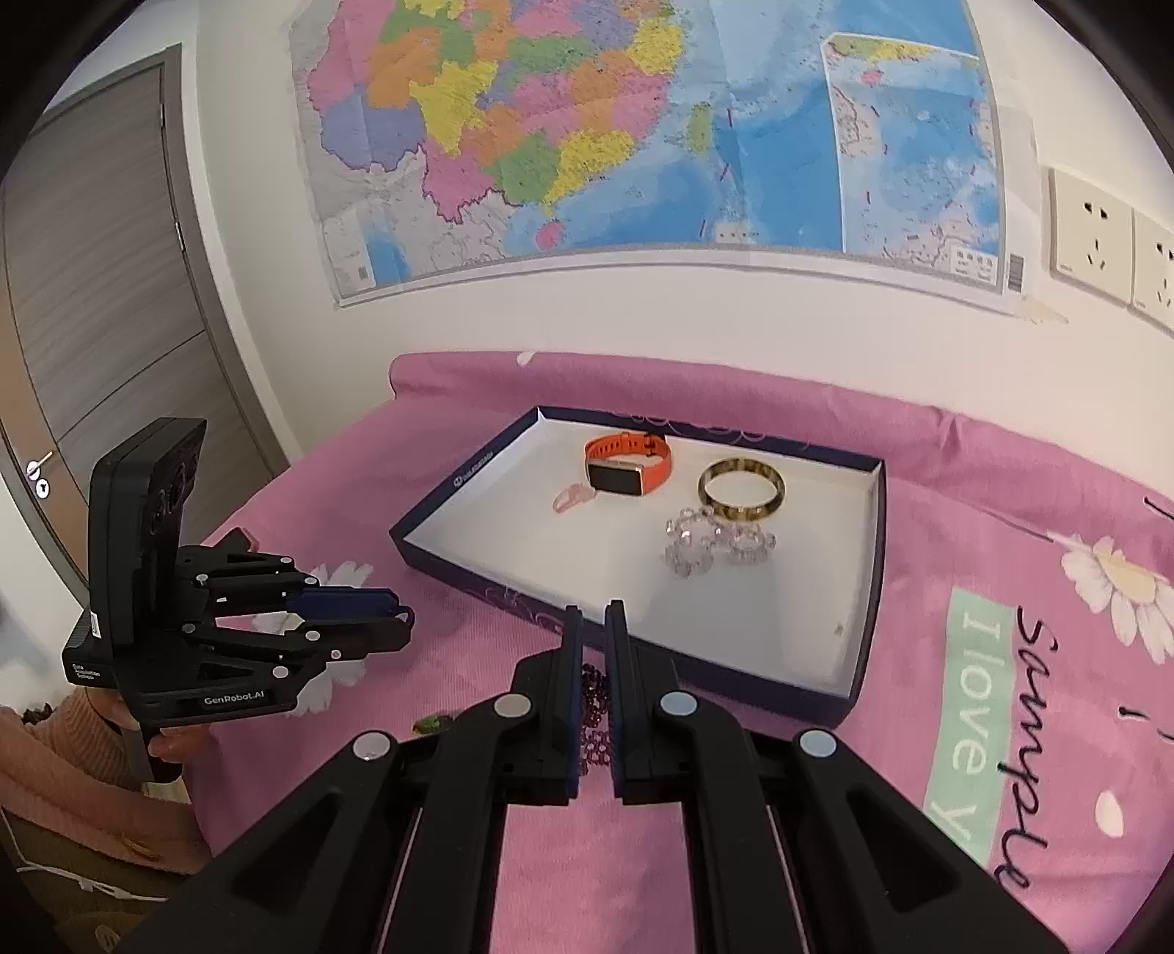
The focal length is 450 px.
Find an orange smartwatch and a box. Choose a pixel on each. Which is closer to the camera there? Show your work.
Orange smartwatch: at (609, 475), depth: about 32.2 cm
Box: at (776, 634), depth: about 21.7 cm
Comparison: 21.7 < 32.2
Closer: box
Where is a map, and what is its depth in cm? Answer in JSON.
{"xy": [470, 133], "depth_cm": 34.7}
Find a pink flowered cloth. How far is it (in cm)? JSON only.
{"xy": [605, 889], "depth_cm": 13.4}
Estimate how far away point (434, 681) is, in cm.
23.1
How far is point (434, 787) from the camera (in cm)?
5.3
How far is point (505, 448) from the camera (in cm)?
38.1
